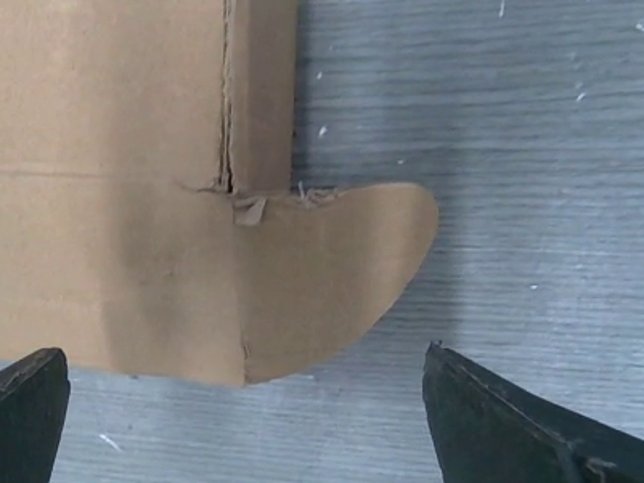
The surface at 318,225 is at a depth of 15.7 centimetres.
Of the surface at 493,233 and the surface at 182,100, the one farther from the camera is the surface at 493,233.
Straight-line distance, the surface at 493,233 to the surface at 182,100: 10.5 centimetres.
A straight line from the surface at 281,150 to the surface at 546,349 would be 10.2 centimetres long.
